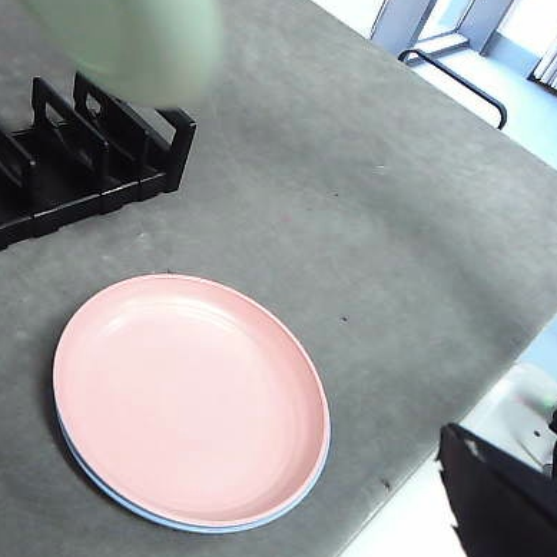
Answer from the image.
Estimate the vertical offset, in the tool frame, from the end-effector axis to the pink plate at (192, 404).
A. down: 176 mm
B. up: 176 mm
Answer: A. down: 176 mm
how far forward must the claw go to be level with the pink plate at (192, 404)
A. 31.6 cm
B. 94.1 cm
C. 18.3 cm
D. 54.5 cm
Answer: A. 31.6 cm
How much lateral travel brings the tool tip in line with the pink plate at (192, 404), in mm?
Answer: Left: 15 mm.
